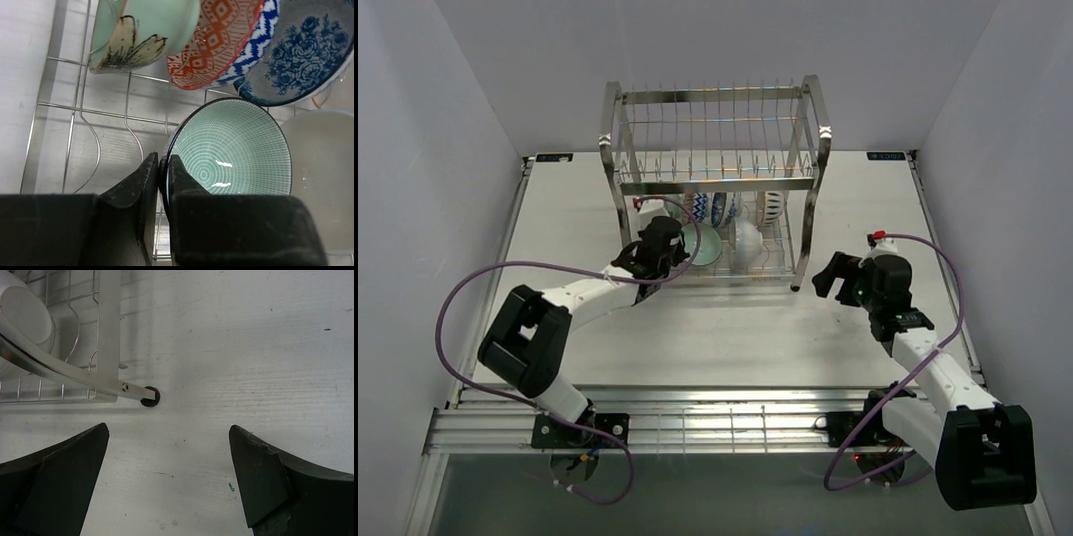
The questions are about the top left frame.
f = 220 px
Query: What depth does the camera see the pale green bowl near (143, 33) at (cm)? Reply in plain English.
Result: The distance from the camera to the pale green bowl near (143, 33) is 12.8 centimetres.
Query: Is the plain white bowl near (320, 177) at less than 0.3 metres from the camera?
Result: Yes.
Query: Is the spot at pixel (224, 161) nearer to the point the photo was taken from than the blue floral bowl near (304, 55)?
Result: Yes.
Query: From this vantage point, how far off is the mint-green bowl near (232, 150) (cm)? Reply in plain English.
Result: The estimated depth of the mint-green bowl near (232, 150) from the camera is 17.7 centimetres.
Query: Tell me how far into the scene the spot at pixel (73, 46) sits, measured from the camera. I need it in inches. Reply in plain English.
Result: Relative to the camera, the spot at pixel (73, 46) sits at a depth of 9.1 inches.
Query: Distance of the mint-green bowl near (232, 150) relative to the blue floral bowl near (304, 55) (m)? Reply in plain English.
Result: The distance of the blue floral bowl near (304, 55) from the mint-green bowl near (232, 150) is about 0.134 metres.
